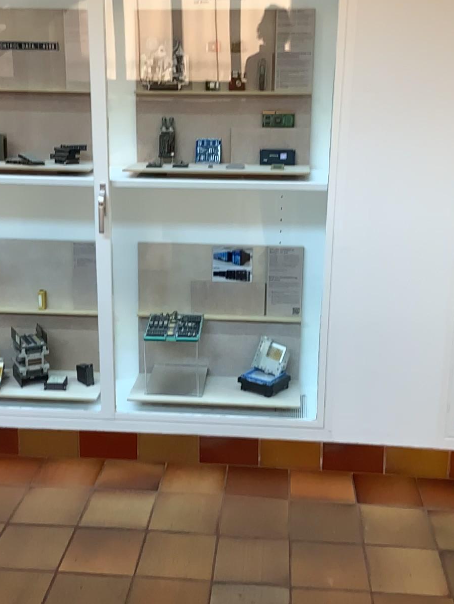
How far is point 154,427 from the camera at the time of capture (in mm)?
3239

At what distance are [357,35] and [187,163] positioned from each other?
819 millimetres

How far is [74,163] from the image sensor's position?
3.16 m

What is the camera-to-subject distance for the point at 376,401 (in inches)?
124

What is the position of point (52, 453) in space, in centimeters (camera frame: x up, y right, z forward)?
(-62, -71, 329)

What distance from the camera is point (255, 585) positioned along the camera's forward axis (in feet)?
8.36

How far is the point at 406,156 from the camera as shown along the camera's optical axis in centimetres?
286

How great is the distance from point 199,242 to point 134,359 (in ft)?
1.90

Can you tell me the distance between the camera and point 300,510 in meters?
2.96

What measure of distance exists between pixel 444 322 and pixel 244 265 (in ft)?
2.82

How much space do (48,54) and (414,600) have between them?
7.87 ft

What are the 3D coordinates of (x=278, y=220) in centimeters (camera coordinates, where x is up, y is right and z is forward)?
(34, 22, 337)

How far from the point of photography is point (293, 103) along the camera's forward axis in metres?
3.15

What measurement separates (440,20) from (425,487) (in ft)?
5.63

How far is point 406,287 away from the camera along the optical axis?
3007 millimetres

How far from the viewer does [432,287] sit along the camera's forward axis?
2992mm

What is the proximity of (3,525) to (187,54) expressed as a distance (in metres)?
1.90

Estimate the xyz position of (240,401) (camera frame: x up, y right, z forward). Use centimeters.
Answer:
(-41, 6, 338)
